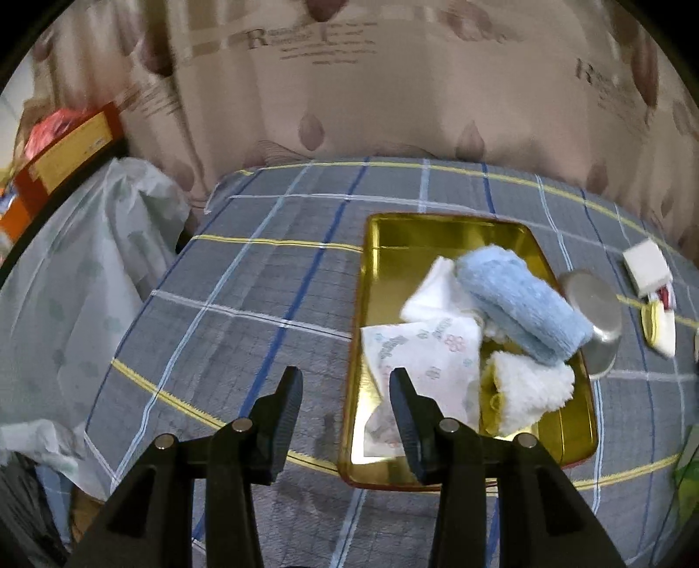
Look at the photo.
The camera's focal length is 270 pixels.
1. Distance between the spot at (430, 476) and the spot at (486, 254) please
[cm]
16 cm
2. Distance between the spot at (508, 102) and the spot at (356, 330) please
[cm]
43 cm
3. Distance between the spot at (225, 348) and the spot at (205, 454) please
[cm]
18 cm
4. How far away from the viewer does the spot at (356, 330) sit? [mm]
183 mm
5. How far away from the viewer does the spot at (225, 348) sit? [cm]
24 cm
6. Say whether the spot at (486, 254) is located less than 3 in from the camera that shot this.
no
